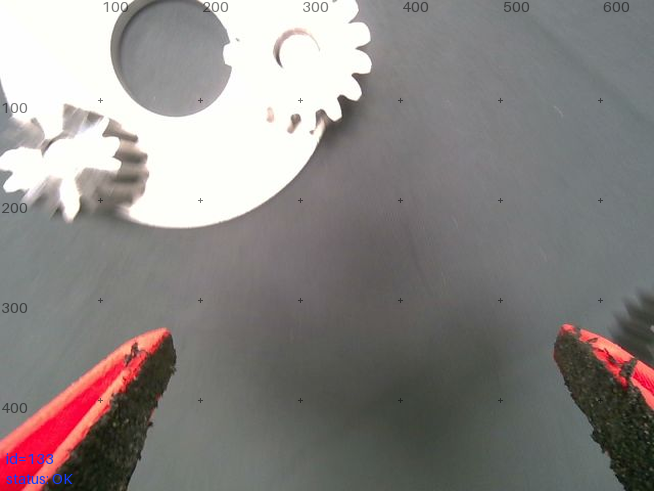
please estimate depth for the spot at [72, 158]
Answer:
14.4 centimetres
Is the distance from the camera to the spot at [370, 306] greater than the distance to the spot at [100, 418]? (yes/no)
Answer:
yes
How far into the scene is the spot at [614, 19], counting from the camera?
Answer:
17.8 centimetres
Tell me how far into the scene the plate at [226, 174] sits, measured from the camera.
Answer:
17.3 centimetres
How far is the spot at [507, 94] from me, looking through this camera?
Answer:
18.1 centimetres
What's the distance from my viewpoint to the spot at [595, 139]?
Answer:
18.5 centimetres
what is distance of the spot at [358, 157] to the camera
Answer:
17.7 centimetres
